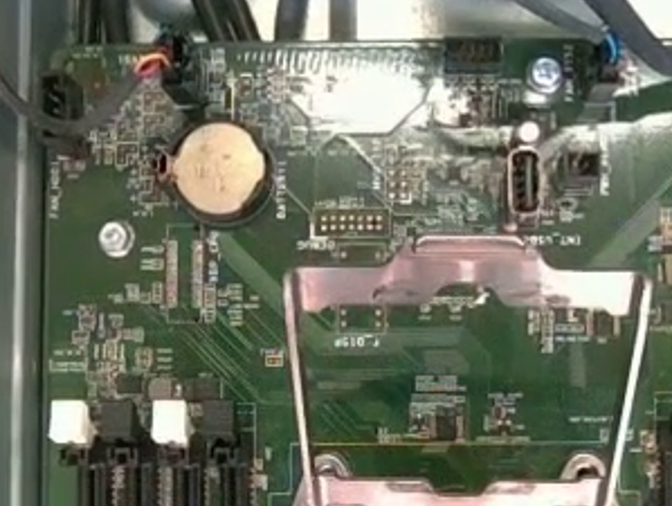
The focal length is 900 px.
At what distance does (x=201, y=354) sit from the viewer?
19.7cm

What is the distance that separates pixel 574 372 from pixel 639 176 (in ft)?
0.149

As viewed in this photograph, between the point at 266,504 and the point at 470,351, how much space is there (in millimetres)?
55

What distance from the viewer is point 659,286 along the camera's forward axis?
0.617 ft

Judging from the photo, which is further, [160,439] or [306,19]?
[306,19]

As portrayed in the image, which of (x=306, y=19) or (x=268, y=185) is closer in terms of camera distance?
(x=268, y=185)

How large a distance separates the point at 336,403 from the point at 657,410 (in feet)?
0.227

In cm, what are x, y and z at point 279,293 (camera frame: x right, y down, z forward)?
(-1.2, 0.9, 19.5)

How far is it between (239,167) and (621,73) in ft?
0.283

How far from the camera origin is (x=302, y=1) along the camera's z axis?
0.223 meters

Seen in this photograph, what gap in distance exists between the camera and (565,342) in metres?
0.189

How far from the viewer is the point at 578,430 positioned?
185 mm

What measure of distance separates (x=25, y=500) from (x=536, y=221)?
0.408 feet

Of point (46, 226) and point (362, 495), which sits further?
point (46, 226)

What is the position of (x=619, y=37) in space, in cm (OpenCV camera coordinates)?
(5.5, -4.2, 17.4)

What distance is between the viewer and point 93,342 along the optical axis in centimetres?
20.0

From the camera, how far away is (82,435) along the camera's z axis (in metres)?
0.180

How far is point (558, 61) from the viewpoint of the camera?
0.199 metres

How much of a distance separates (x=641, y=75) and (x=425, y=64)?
48 millimetres

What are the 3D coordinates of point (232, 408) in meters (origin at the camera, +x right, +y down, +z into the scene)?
(-0.021, 0.032, 0.185)

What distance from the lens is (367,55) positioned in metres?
0.204
